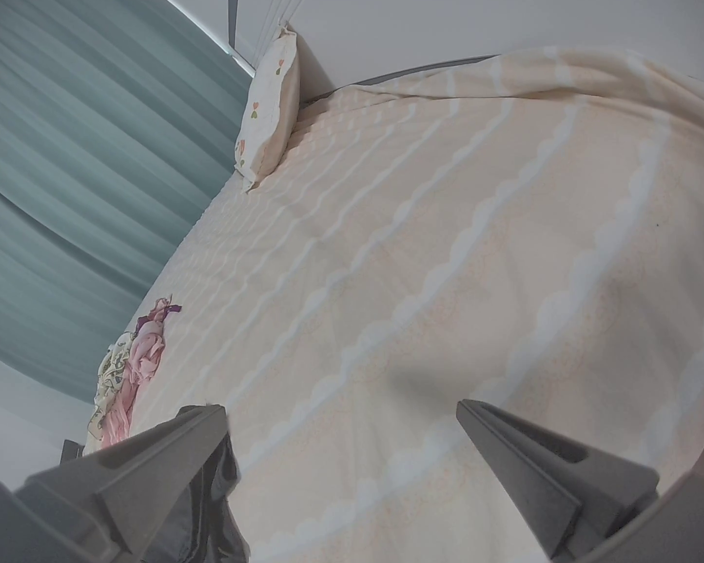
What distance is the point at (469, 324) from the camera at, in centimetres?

About 13.7 cm

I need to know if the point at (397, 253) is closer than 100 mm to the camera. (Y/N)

N

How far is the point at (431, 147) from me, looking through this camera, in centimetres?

About 25.1 cm

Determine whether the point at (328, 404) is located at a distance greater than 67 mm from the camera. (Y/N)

Y

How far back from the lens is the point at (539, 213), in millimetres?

About 139 mm

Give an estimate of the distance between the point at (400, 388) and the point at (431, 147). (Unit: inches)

About 9.5 in

